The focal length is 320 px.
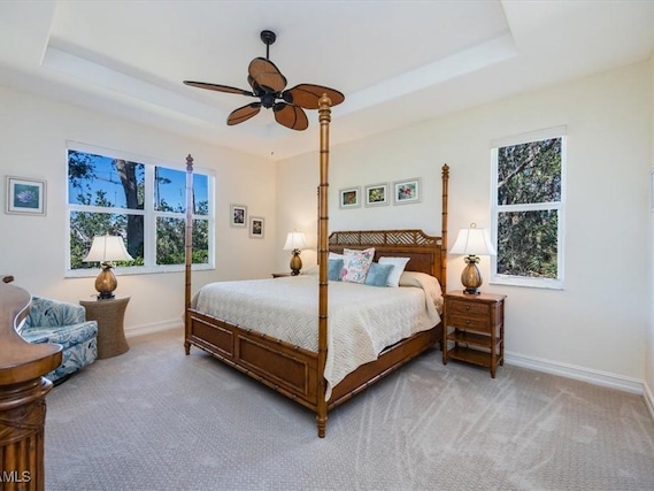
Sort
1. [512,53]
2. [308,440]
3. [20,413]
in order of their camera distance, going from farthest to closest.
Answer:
[512,53], [308,440], [20,413]

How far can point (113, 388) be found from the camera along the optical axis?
2.75 meters

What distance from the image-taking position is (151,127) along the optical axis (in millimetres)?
4395

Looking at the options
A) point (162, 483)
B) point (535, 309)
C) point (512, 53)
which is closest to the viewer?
point (162, 483)

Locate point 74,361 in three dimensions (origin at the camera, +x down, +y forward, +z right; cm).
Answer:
(105, 286, -228)

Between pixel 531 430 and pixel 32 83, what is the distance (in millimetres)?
5367

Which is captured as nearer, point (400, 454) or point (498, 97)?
point (400, 454)

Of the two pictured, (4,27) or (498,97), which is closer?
(4,27)

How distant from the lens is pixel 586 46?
8.74 feet

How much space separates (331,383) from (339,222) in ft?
10.5

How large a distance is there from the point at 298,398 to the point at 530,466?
1471 mm

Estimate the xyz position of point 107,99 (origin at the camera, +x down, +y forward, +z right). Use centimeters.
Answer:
(-164, 356, -247)

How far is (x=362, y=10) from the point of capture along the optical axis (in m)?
2.55

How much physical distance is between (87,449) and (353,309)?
1.94 m

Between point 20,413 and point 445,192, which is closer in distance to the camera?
point 20,413

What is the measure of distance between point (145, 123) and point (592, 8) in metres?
4.73

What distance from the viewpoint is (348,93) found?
13.0 ft

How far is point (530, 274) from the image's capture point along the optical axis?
3.51 meters

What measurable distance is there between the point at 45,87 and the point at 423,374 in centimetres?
485

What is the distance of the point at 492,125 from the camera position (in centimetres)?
365

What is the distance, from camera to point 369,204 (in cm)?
474

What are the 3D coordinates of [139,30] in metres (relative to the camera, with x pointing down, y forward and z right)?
(-1.85, 2.74, -1.62)

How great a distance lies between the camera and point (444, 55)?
10.4ft
